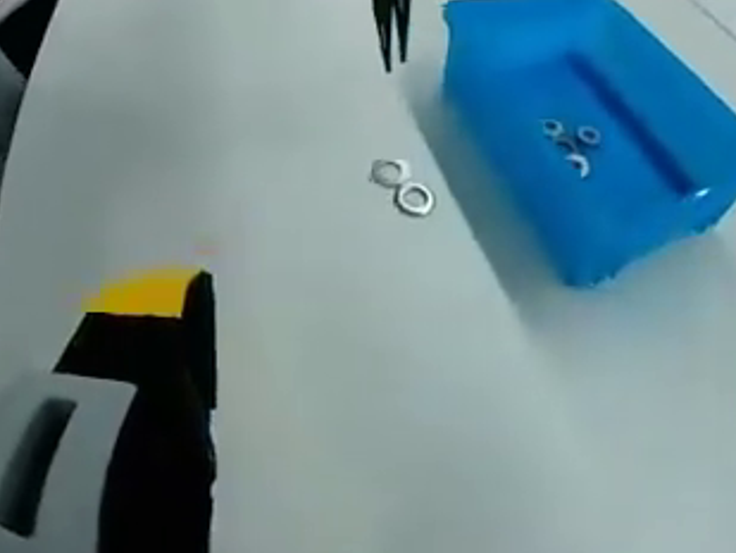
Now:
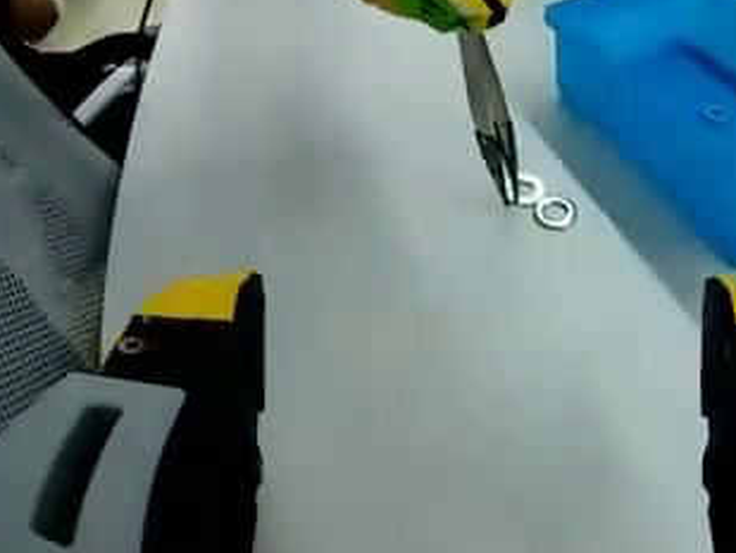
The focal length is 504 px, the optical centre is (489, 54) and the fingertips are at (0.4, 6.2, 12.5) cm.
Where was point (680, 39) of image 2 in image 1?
[575, 54]
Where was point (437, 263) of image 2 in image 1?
[301, 226]
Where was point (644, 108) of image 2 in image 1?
[522, 117]
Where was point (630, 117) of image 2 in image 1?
[506, 124]
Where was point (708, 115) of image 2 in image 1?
[582, 136]
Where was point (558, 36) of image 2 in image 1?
[453, 33]
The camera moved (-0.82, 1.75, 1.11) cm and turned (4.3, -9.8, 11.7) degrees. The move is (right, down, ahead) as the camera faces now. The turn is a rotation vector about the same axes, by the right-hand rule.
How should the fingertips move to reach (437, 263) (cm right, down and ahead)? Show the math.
Match in image 1: (301, 226)
Lens distortion: too large to triangulate
Depth ≈ 19.5 cm
Right of the camera ≈ -2.2 cm
Down from the camera ≈ 8.6 cm
From the fingertips = (right, down, depth) − fingertips = (-2.2, 8.6, 19.5) − (0.4, 6.2, 12.5) = (-2.6, 2.4, 7.0) cm
Between the fingers? no
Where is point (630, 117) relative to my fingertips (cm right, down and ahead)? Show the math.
Match in image 1: (506, 124)
Lens distortion: small
Corrected for the turn = (506, 124) rotated by (-4.3, 9.8, -11.7) degrees = (612, 151)
Parallax in y = 151 − 117 = 34 px
Pixels from centre = 151 − 54 = 97 px
Depth = (focal length × move down − pixels from centre × move ahead) ÷ parallax = (504 × 1.75 − 97 × 1.11) ÷ 34 = (882 − 107.67) ÷ 34 = 774.33 ÷ 34 = 22.8 cm
Right of the camera ≈ 6.6 cm
Down from the camera ≈ 2.9 cm
From the fingertips = (right, down, depth) − fingertips = (6.6, 2.9, 22.8) − (0.4, 6.2, 12.5) = (6.2, -3.3, 10.3) cm
Between the fingers? no
